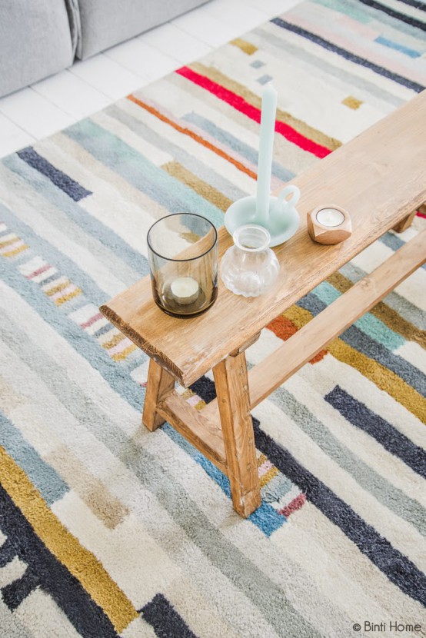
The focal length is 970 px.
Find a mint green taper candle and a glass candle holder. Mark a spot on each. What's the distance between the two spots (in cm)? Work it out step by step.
Mint green taper candle: at (265, 153), depth ~ 123.7 cm
Glass candle holder: at (183, 264), depth ~ 122.3 cm
Difference in the image plane ~ 17.7 cm
Depth difference = 123.7 - 122.3 = 1.4 cm
Total distance = sqrt(difference in the image plane**2 + depth difference**2) = sqrt(17.7**2 + 1.4**2) = 17.8 cm
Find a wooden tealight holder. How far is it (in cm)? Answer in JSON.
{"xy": [329, 224], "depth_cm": 131.8}
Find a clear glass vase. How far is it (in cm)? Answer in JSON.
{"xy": [250, 262], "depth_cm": 126.0}
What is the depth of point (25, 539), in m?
1.489
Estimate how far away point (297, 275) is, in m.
1.291
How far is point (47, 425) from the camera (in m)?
1.623
